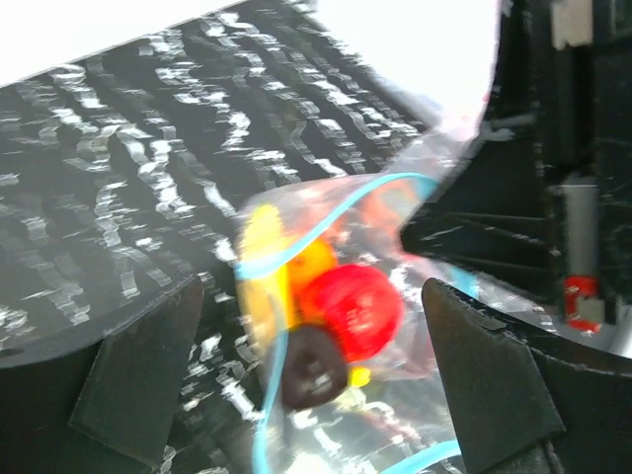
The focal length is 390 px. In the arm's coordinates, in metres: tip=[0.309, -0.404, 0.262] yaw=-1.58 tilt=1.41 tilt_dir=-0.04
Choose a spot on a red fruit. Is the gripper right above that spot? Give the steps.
Red fruit: pixel (352, 300)
Going straight down, the gripper lands at: (275, 369)
Error right in the picture ≈ 0.057 m
Error up in the picture ≈ 0.054 m
Picture right, in the arm's axes = (cos(yaw), sin(yaw)) = (cos(-1.58), sin(-1.58)) = (-0.009, -1.000)
Picture up, in the arm's axes = (-sin(yaw), cos(yaw)) = (1.000, -0.009)
Move = error right · picture right + error up · picture up = 0.057 · (-0.009, -1.000) + 0.054 · (1.000, -0.009) = (0.053, -0.057) m
Goal = tip + move = (0.309, -0.404) + (0.053, -0.057) = (0.362, -0.461) m
Distance to move = √(0.053² + (-0.057)²) = 0.078 m
Lined up (within 0.02 m)? 0.078 ≥ 0.02, so no
